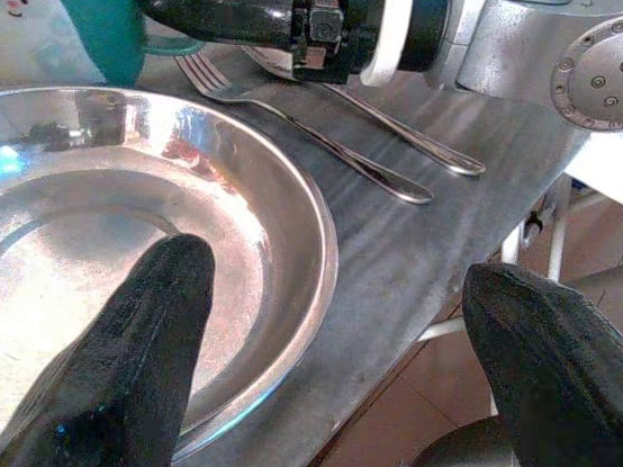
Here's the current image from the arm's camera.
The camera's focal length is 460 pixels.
* **the point at [202, 17] camera range:** 18.6 centimetres
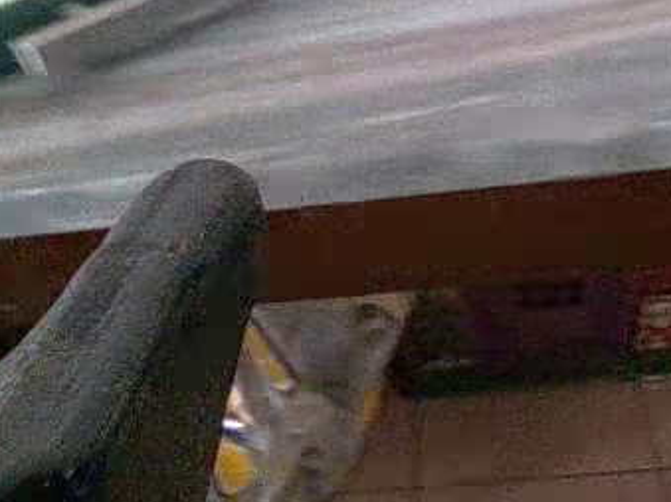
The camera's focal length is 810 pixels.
* **the point at [260, 14] camera range:** 28.4 centimetres
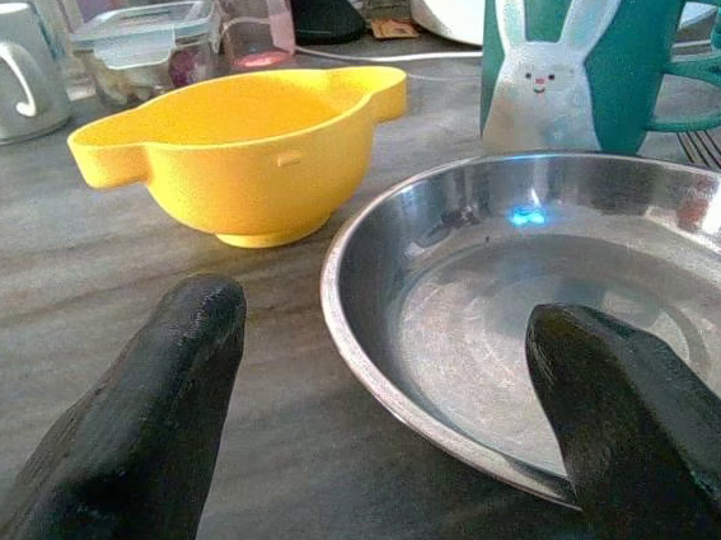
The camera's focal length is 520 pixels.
* **the point at [429, 535] camera range:** 11.3 centimetres
